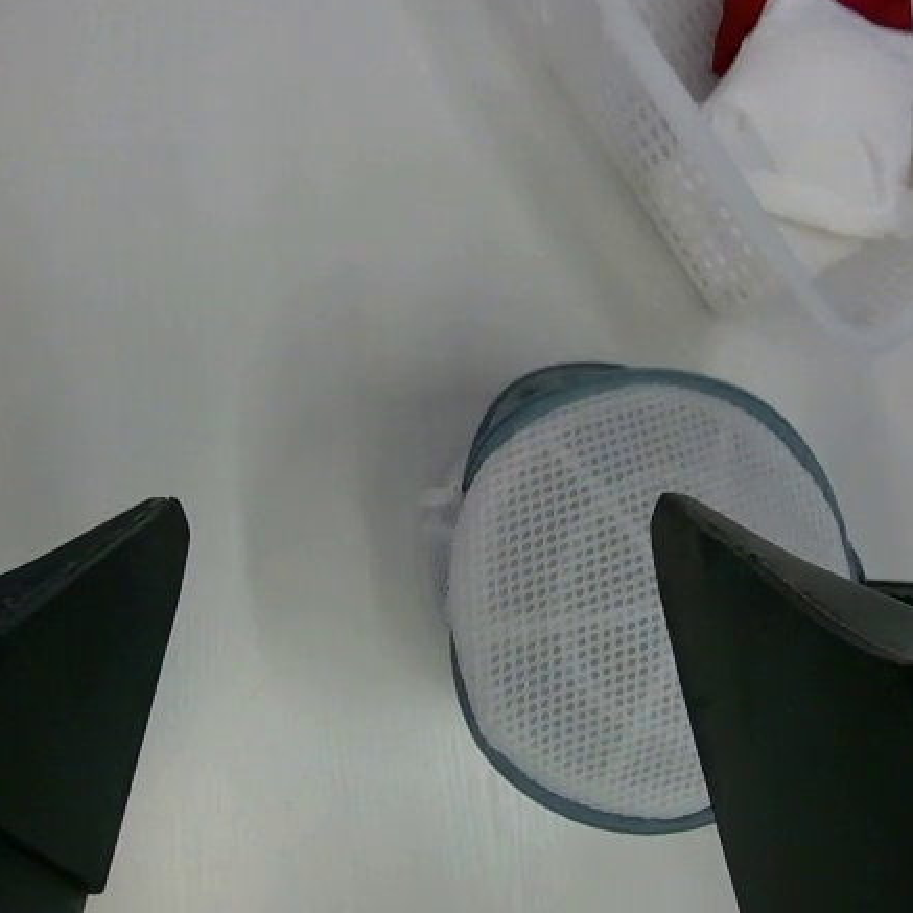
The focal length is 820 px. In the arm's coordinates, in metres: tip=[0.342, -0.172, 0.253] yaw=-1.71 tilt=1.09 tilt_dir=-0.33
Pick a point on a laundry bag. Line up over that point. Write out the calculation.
Laundry bag: pixel (540, 563)
Going straight down, the gripper lands at: (244, 545)
Error right in the image ≈ 0.081 m
Error up in the image ≈ -0.008 m
Image right, in the arm's axes = (cos(yaw), sin(yaw)) = (cos(-1.71), sin(-1.71)) = (-0.139, -0.990)
Image up, in the arm's axes = (-sin(yaw), cos(yaw)) = (0.990, -0.139)
Move = error right · image right + error up · image up = 0.081 · (-0.139, -0.990) + (-0.008) · (0.990, -0.139) = (-0.019, -0.079) m
Target = tip + move = (0.342, -0.172) + (-0.019, -0.079) = (0.323, -0.251) m
Distance to move = √((-0.019)² + (-0.079)²) = 0.081 m
Lined up before moving (within 0.02 m)? 0.081 ≥ 0.02, so no
